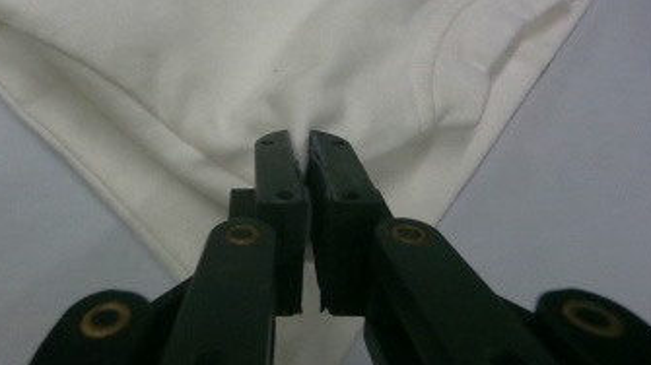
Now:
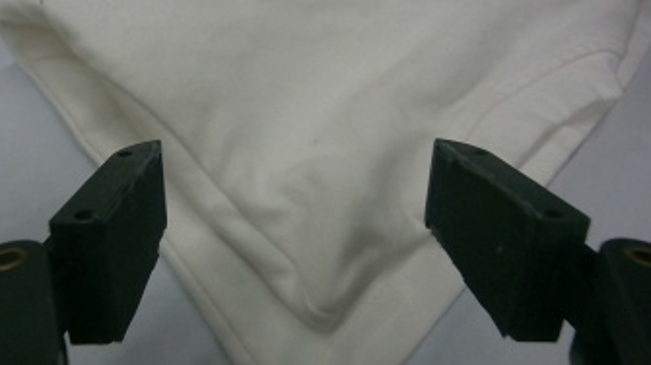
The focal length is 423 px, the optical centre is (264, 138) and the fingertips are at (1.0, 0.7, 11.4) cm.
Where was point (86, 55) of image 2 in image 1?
[5, 14]
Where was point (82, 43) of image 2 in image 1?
out of view
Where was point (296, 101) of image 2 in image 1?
[252, 37]
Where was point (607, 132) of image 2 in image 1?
[590, 26]
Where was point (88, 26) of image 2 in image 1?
out of view
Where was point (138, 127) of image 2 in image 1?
[81, 87]
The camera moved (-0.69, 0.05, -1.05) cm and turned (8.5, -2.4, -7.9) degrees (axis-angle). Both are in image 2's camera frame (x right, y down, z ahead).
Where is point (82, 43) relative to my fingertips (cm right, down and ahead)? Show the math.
Same point in image 1: out of view, so can't triangulate
Depth ~ 13.3 cm
Right of the camera = (x - centre x) * depth / focal length = (82 - 264) * 13.3 / 423 = -5.7 cm
Down from the camera = (y - centre y) * depth / focal length = (43 - 138) * 13.3 / 423 = -3.0 cm
Offset = (right, down, depth) - fingertips = (-5.7, -3.0, 13.3) - (1.0, 0.7, 11.4) = (-6.7, -3.7, 1.9) cm
If I closed now, would that point be between the fingertips? no
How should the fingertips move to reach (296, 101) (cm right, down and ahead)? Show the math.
Same point in image 1: (252, 37)
Lens distortion: small
Without the rotation = (252, 37) rotated by (-8.5, 2.4, 7.9) degrees = (279, 102)
Parallax in x = 279 - 296 = -17 px
Pixels from centre = 279 - 264 = 15 px
Depth = (focal length * move right - pixels from centre * move ahead) / parallax = (423 * (-0.69) - 15 * (-1.05)) / (-17) = (-291.87 - (-15.75)) / (-17) = -276.12 / (-17) = 16.2 cm
Right of the camera = (x - centre x) * depth / focal length = (296 - 264) * 16.2 / 423 = 1.2 cm
Down from the camera = (y - centre y) * depth / focal length = (101 - 138) * 16.2 / 423 = -1.4 cm
Offset = (right, down, depth) - fingertips = (1.2, -1.4, 16.2) - (1.0, 0.7, 11.4) = (0.2, -2.1, 4.8) cm
If I closed now, would that point be between the fingertips? no
